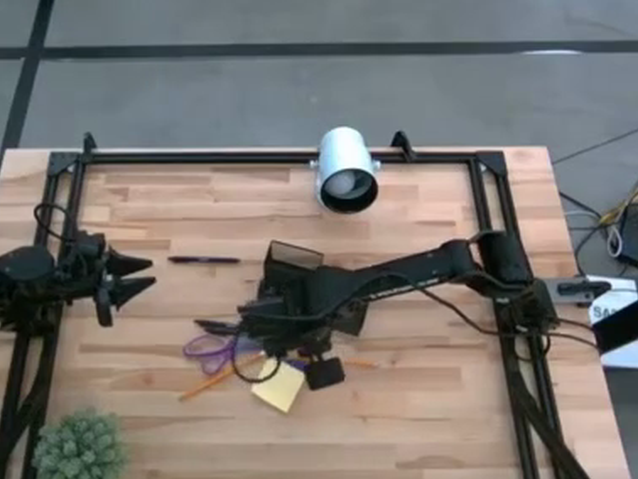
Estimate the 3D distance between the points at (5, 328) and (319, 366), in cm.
54.1
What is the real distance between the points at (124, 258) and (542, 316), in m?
0.70
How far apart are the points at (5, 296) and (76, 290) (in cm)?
10.3
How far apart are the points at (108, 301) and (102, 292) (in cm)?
2.2
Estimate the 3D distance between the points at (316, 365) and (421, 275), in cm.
25.4
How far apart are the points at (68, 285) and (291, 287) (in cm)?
36.1
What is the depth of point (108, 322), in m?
0.83
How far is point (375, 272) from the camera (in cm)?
70.0
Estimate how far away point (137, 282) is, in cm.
88.6
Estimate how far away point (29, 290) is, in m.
0.80
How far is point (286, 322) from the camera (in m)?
0.76
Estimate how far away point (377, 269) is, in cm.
70.1
